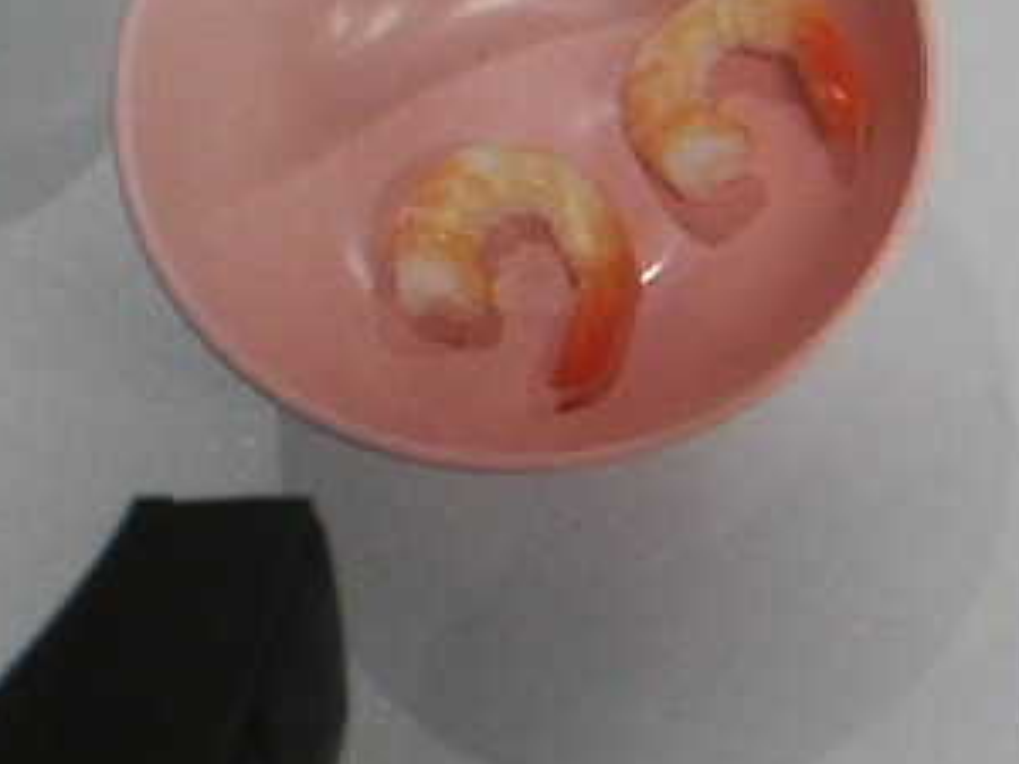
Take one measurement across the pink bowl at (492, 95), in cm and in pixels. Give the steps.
Actual size ≈ 13.4 cm
Endpoints: (117, 95), (932, 95)
Size in pixels = 932 - 117 = 815 px
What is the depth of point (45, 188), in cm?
33.2
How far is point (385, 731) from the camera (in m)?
0.293
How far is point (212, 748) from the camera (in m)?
0.088
